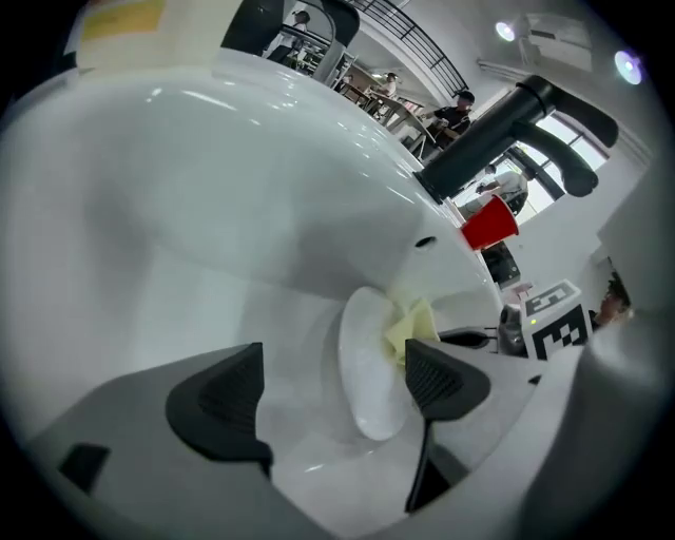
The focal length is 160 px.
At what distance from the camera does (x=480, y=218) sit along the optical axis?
0.188 m

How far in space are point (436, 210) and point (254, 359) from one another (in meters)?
0.174

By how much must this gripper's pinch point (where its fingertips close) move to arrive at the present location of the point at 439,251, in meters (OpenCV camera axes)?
(0.104, -0.069, 0.043)

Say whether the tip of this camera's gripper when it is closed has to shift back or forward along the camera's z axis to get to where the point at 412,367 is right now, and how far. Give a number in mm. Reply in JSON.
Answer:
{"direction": "back", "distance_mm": 42}

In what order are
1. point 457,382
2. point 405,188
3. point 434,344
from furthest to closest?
1. point 405,188
2. point 434,344
3. point 457,382

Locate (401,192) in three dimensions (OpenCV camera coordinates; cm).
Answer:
(4.8, -5.4, 10.5)

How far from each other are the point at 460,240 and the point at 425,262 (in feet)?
0.170

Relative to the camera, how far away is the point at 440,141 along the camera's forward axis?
1.412 m

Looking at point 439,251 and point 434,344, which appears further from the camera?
point 439,251

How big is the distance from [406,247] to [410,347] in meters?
0.099

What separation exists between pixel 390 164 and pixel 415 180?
37 mm

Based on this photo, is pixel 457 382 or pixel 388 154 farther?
pixel 388 154

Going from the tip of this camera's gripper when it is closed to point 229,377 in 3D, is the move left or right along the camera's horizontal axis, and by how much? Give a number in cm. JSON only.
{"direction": "left", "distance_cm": 4.9}

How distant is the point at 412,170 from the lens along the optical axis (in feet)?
0.455

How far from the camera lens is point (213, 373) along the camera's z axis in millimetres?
42

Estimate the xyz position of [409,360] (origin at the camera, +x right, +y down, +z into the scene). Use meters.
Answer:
(0.039, 0.050, 0.072)

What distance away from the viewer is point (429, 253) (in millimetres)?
154

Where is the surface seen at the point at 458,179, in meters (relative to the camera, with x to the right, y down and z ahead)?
(0.117, -0.082, 0.118)

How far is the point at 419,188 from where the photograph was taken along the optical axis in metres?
0.122

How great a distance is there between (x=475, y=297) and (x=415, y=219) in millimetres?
209

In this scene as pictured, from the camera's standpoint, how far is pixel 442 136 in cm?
137.7

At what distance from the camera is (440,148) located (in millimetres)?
1407

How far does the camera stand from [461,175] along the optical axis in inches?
4.49

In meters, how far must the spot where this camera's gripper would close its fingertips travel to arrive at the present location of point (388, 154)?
0.149

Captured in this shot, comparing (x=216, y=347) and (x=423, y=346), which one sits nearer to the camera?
(x=423, y=346)

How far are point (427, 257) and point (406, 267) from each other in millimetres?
25

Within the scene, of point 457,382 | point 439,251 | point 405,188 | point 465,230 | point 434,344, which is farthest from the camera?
point 465,230
